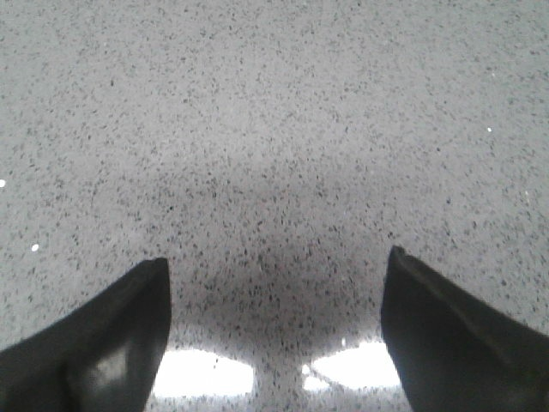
**What's the distance from my viewpoint to the spot at (486, 76)? Measure in centimetres.**
It's 27.2 centimetres away.

**Find out if the spot at (15, 302) is farther than 9.7 centimetres from the camera
Write 1 for yes and 0 for no.**
1

**How much farther than the spot at (417, 360) is the spot at (503, 15) from the camera? Measure in centimetres.**
That's about 18.7 centimetres.

